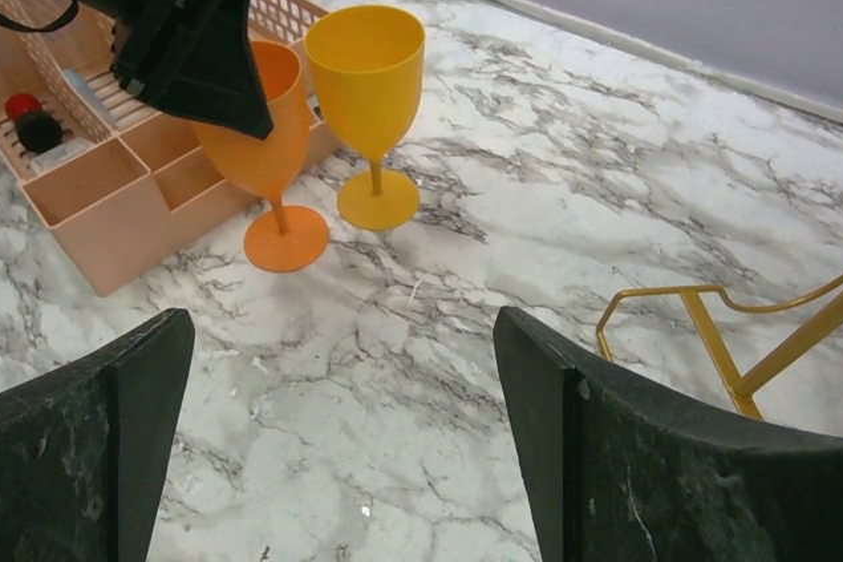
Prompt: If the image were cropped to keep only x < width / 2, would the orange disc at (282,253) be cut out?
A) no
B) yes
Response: A

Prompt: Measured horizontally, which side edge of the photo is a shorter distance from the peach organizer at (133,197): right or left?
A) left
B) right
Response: A

